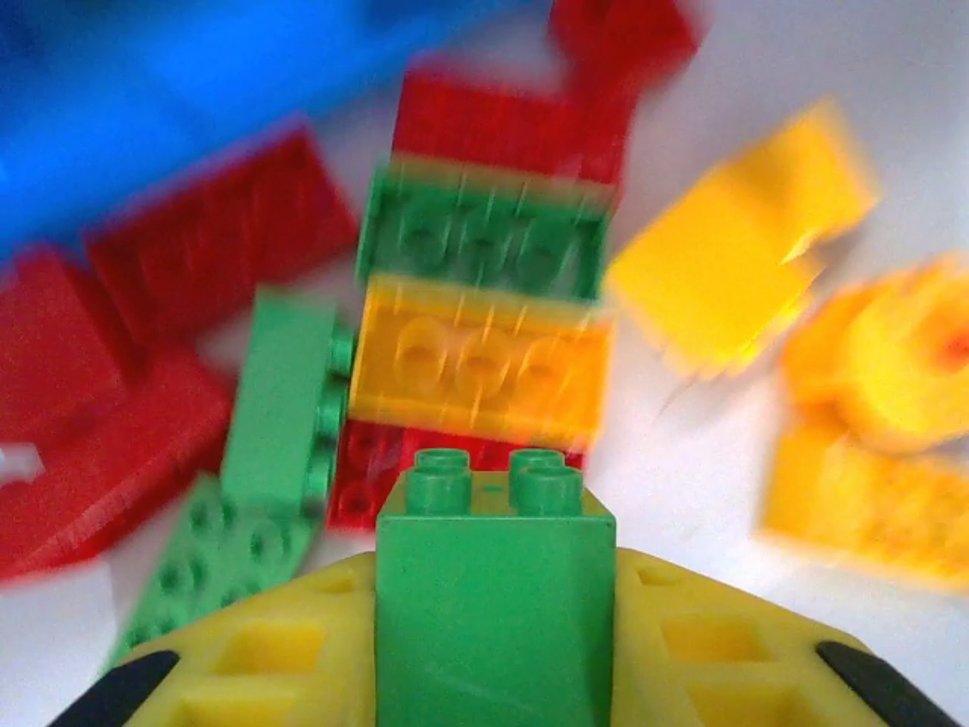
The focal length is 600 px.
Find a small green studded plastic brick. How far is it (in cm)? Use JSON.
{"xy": [495, 582], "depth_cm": 7.5}
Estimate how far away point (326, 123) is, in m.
0.177
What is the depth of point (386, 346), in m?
0.152
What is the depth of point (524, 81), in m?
0.182
